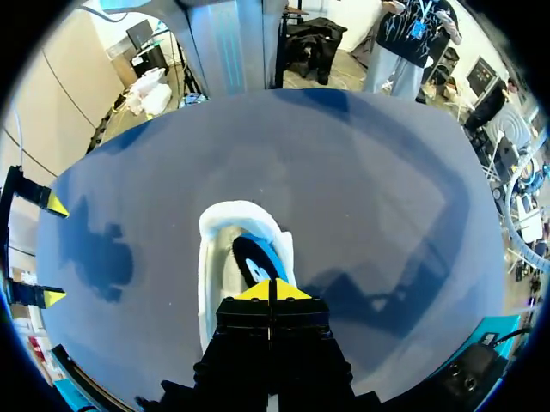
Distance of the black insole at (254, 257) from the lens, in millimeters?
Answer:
118 millimeters.
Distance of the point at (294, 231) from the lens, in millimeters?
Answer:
223 millimeters.
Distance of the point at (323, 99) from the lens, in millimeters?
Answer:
305 millimeters.
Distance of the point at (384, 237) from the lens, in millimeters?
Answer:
219 millimeters.
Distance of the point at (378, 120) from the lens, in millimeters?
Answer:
292 millimeters.
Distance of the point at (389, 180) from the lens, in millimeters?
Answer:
247 millimeters.
